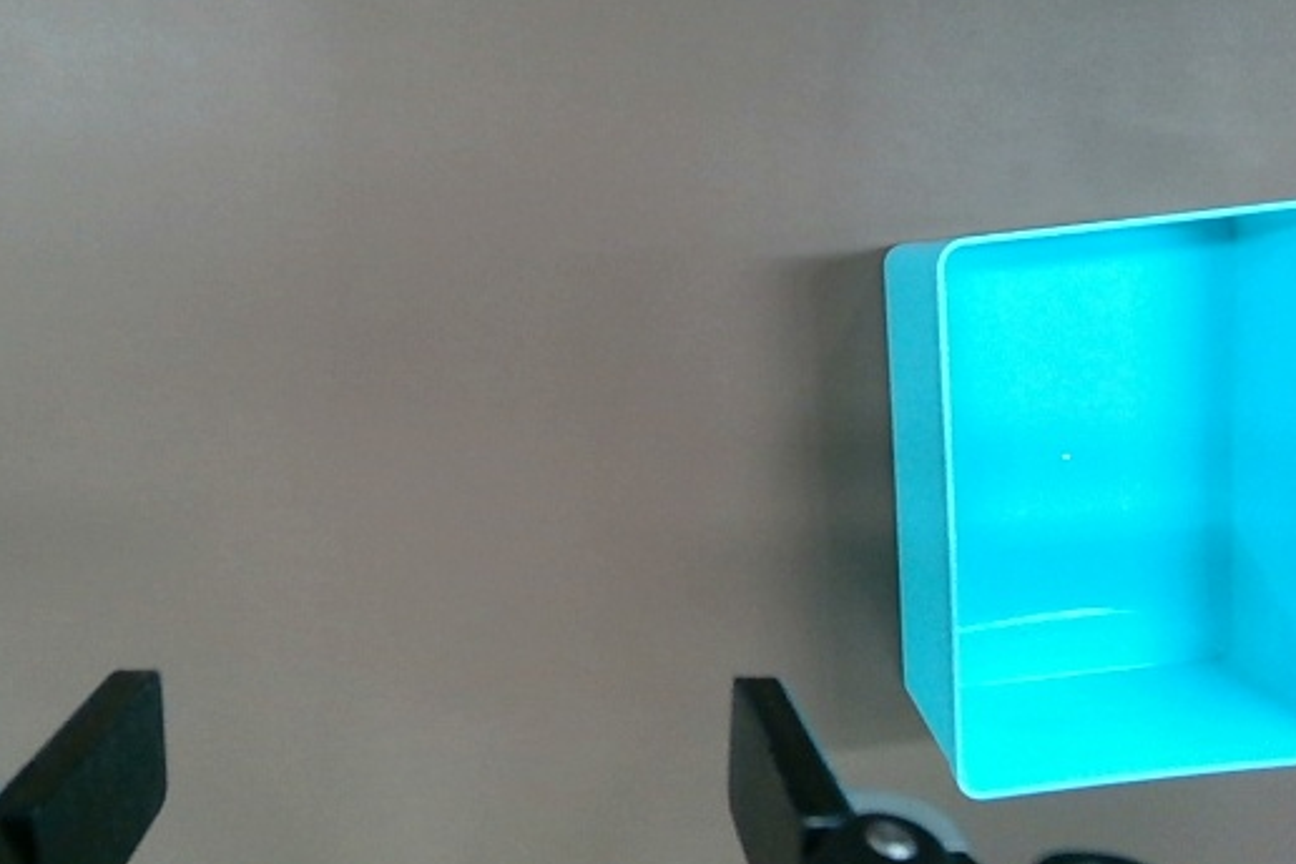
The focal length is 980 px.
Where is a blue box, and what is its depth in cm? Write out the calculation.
Position in the image: (1103, 383)
Opposite edges: (1100, 225), (1126, 780)
Apparent size = sqrt((1126 - 1100)^2 + (780 - 225)^2) = 556 px
Real size ≈ 32.8 cm
Distance = focal length * real size / apparent size = 980 * 32.8 / 556 = 57.8 cm
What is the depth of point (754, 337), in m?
0.610
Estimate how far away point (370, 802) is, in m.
0.656
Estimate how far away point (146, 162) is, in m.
0.589
